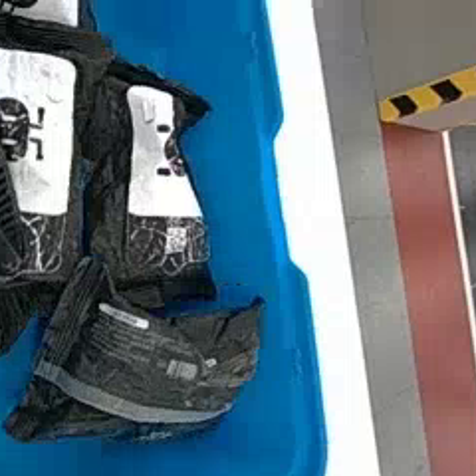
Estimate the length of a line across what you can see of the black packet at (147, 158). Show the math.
Physical size ~ 13.3 cm
Edge pixels: (144, 69), (152, 307)
Apparent size = sqrt((152 - 144)**2 + (307 - 69)**2) = 238 px
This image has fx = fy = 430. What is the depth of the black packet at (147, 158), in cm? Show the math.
Distance = focal length * physical size / apparent size = 430 * 13.3 / 238 = 24.0 cm
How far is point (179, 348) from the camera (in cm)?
20.5
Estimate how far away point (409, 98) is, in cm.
203.9
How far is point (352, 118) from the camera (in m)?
1.991
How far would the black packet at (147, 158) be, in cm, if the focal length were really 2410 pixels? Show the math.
Distance = focal length * physical size / apparent size = 2410 * 13.3 / 238 = 134.7 cm
